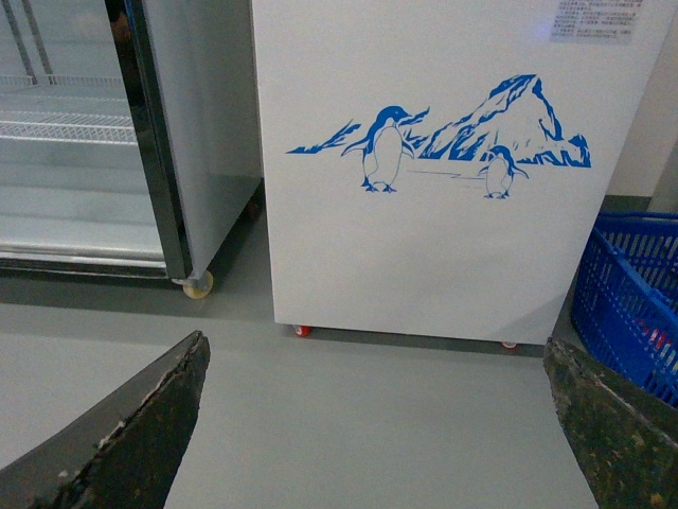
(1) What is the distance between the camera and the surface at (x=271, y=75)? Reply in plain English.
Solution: The camera is separated from the surface at (x=271, y=75) by 57.3 centimeters.
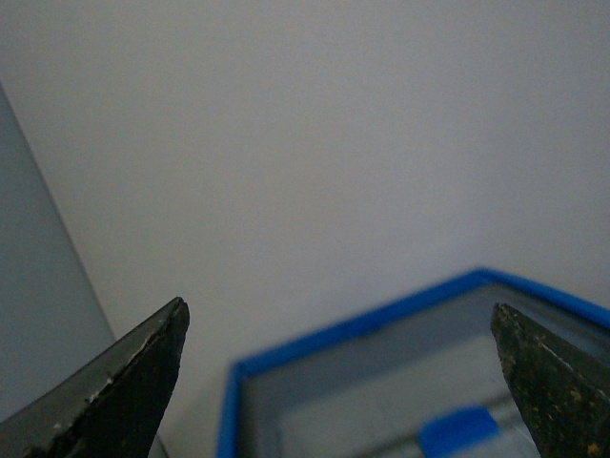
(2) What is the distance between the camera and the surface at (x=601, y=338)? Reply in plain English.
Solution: The camera is separated from the surface at (x=601, y=338) by 48.4 centimeters.
